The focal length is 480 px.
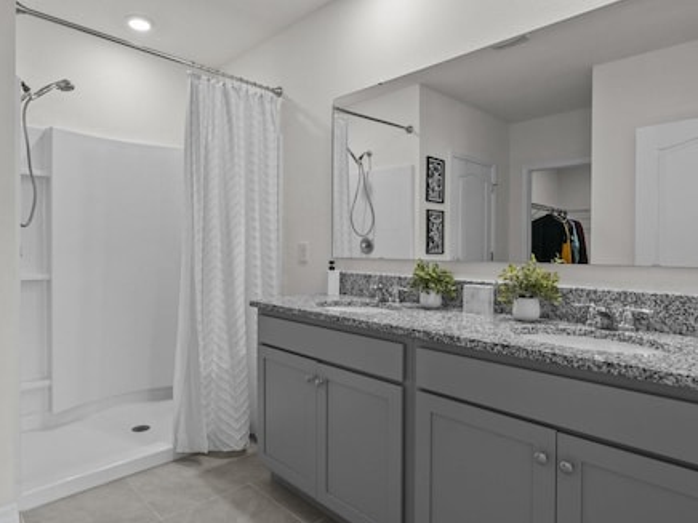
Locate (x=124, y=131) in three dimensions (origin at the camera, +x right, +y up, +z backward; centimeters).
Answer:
(-157, 91, -316)

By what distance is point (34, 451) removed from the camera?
2.43m

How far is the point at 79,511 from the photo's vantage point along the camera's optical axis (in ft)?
6.31

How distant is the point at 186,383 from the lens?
2439mm

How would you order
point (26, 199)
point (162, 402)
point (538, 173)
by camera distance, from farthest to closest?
point (162, 402) > point (26, 199) > point (538, 173)

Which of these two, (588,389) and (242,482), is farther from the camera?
(242,482)

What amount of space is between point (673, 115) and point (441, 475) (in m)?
1.31

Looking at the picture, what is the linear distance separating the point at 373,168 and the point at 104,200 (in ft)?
6.11

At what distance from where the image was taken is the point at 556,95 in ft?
5.95

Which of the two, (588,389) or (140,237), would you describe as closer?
(588,389)

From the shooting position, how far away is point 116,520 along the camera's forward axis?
187 centimetres

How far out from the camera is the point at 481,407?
1.39 metres

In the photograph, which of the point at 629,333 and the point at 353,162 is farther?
the point at 353,162

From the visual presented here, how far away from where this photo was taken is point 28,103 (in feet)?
8.56

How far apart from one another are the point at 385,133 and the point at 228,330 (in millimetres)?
1326

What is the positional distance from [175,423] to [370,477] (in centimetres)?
124

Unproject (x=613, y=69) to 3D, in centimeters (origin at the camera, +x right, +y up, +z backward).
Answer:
(88, 65, -169)

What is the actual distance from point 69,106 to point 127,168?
514mm

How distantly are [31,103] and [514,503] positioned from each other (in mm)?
3205

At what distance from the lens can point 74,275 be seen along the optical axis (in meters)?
2.89

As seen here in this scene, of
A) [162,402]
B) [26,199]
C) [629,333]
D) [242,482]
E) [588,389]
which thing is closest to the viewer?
[588,389]

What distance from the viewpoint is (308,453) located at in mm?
1938

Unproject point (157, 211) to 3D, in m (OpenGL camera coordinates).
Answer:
(-1.38, 0.36, -3.29)
